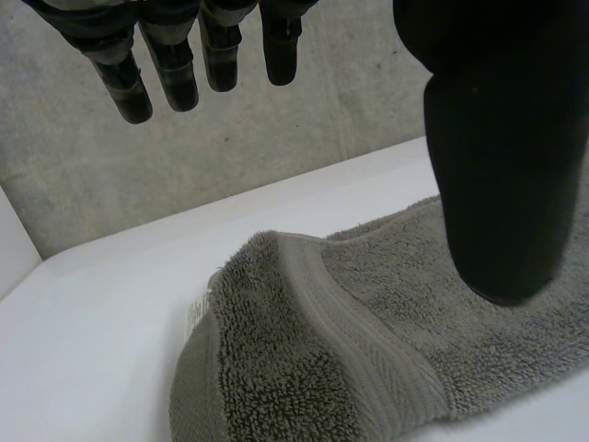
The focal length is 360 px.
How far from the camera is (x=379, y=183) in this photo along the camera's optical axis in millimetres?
541

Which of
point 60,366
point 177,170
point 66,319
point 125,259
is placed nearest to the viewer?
point 60,366

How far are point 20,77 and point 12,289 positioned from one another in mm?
313

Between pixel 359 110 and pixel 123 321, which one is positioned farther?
pixel 359 110

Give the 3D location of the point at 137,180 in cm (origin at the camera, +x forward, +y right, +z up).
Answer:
(61.7, -27.1, 7.4)

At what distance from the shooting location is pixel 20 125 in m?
0.553

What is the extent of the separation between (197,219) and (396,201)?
31.7 centimetres

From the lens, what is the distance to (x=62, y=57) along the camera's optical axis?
0.542 m

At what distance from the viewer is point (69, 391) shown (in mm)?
273

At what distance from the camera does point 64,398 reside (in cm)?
26.7

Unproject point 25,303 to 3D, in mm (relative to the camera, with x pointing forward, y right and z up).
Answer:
(443, -334, -98)

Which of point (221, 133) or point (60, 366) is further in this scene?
point (221, 133)

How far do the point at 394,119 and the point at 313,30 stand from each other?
22.3 cm

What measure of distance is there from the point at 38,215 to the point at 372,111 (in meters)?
0.614

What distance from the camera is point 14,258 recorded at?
52.7cm

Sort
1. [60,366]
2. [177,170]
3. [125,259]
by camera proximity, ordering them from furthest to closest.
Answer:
[177,170] > [125,259] > [60,366]

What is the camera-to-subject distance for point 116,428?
0.230 meters

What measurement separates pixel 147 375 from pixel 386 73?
63.4cm

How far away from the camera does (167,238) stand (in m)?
0.542

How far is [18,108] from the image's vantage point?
0.546m

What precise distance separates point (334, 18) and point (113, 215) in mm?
513

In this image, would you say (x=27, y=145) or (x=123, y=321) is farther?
(x=27, y=145)

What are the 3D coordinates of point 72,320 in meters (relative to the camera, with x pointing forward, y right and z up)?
(0.374, -0.233, -0.101)
